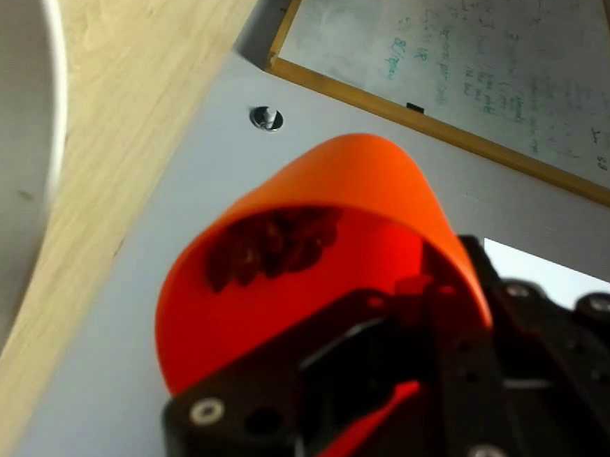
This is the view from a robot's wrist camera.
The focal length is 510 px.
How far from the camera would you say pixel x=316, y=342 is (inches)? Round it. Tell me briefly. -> From where the picture was taken, pixel x=316, y=342 is about 4 inches away.
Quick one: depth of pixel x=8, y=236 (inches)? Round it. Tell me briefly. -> The depth of pixel x=8, y=236 is 4 inches.
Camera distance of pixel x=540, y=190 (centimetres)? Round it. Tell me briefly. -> The range from the camera to pixel x=540, y=190 is 128 centimetres.
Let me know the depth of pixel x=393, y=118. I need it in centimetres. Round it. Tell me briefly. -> Pixel x=393, y=118 lies at roughly 127 centimetres from the camera.
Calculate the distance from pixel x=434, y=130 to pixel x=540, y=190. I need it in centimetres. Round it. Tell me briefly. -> The 3D distance between pixel x=434, y=130 and pixel x=540, y=190 comes to 32 centimetres.
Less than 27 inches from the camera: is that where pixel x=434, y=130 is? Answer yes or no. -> No.
